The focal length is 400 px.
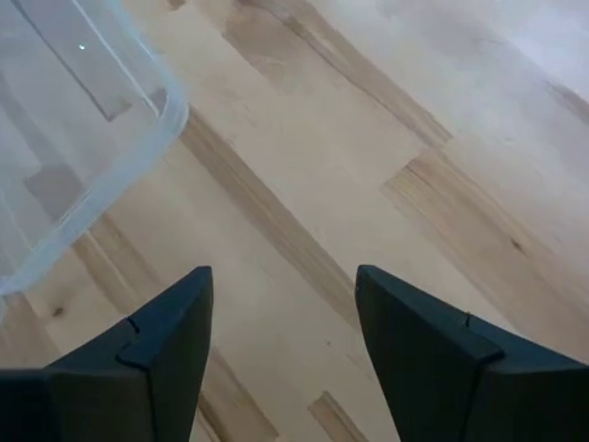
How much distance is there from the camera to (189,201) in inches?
8.24

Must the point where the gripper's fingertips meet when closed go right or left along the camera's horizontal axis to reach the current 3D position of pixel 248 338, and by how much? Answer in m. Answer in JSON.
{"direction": "left", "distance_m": 0.023}

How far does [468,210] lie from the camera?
0.219 meters

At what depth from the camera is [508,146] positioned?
0.767ft

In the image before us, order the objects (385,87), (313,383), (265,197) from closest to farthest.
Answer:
(313,383) → (265,197) → (385,87)

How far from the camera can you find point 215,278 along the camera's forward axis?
197 millimetres

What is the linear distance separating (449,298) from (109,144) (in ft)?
0.651

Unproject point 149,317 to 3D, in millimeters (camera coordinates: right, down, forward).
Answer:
(-27, 18, 70)

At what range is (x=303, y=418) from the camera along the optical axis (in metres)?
0.180

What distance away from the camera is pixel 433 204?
21.9cm

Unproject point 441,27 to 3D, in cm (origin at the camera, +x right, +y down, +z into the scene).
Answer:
(9.1, -12.1, 25.9)

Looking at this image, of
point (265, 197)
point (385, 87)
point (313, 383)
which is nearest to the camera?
point (313, 383)

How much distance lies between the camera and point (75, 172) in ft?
0.688

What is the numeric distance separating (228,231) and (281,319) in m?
0.052

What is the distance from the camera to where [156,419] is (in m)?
0.058

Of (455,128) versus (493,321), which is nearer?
(493,321)

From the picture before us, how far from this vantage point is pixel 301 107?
23.3 centimetres

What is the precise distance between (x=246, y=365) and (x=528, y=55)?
0.807 ft

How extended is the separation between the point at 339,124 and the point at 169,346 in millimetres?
189

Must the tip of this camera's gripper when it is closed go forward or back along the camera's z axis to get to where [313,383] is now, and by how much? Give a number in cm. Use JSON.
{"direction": "forward", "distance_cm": 7.6}

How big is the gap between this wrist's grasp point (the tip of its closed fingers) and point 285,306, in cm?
8.9

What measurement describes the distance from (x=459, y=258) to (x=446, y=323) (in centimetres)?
14.6

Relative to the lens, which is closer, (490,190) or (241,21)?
(490,190)

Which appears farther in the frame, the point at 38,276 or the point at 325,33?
the point at 325,33

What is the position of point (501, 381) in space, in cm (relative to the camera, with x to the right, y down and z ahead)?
(2.9, 2.3, 5.8)

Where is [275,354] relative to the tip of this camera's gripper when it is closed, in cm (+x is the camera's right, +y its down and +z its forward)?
(-1.0, 4.4, 7.8)

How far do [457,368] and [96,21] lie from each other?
0.914 feet
